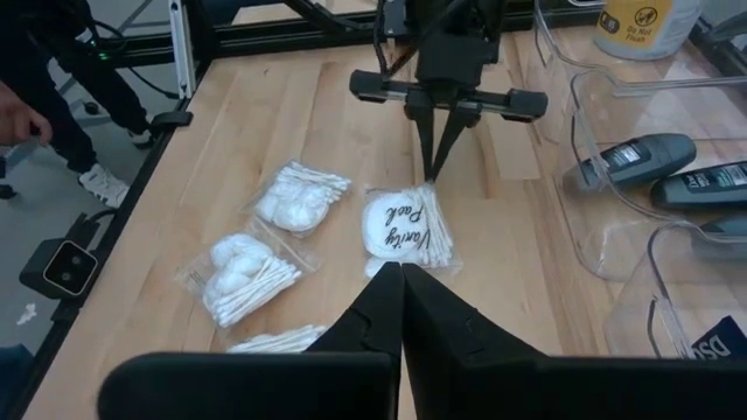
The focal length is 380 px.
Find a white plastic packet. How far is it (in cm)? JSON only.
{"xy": [405, 231], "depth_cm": 34.8}
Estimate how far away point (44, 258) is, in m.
0.347
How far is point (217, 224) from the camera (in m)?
0.414
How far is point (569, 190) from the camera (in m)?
0.388
